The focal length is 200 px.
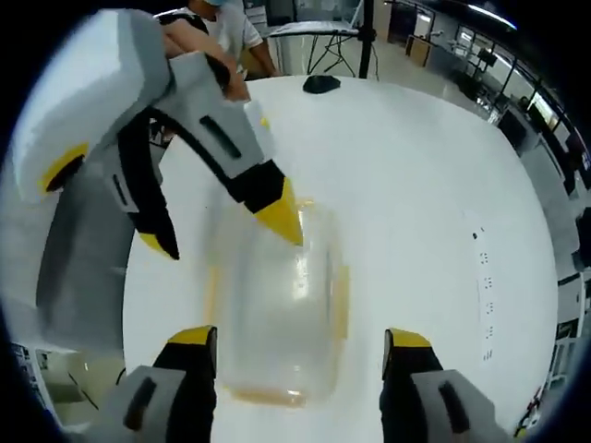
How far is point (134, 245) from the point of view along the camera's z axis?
0.25 meters

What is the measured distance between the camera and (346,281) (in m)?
0.22

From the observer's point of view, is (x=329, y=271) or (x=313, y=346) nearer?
(x=313, y=346)

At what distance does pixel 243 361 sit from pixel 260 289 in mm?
93

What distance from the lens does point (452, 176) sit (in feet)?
0.88

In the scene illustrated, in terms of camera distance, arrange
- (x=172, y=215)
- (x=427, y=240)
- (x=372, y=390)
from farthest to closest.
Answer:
(x=172, y=215)
(x=427, y=240)
(x=372, y=390)

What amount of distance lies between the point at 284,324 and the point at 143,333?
22.0 centimetres

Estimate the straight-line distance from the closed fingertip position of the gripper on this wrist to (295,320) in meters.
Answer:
0.09

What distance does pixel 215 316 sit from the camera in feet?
0.68

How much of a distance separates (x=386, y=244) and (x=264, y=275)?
0.16 m

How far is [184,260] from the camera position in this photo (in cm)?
23.6

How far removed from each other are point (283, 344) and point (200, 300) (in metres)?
0.12

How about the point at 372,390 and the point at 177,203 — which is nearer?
the point at 372,390

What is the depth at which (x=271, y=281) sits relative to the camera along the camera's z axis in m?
0.22

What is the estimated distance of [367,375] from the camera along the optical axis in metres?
0.17

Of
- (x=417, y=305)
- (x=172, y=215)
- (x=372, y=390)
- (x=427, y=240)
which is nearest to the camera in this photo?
(x=372, y=390)

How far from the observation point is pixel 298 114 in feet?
1.10

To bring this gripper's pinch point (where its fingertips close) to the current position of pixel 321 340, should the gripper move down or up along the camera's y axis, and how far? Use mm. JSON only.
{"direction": "down", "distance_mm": 62}

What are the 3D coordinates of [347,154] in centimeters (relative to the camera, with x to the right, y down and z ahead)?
(8.3, -13.1, 28.8)

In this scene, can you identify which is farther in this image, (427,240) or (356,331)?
(427,240)

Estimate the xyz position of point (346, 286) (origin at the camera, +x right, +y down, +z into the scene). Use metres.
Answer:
(0.059, 0.060, 0.216)

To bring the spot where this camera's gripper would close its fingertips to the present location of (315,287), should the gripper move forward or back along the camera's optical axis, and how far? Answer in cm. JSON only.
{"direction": "forward", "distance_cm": 9.0}

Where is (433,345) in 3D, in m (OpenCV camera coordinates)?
(0.181, 0.145, 0.177)

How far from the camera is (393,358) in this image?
0.214 ft

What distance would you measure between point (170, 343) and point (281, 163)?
27.2 centimetres

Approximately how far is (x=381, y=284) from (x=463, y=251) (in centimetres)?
16.0

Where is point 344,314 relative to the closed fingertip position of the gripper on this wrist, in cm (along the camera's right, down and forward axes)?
(4.4, 3.5, 7.7)
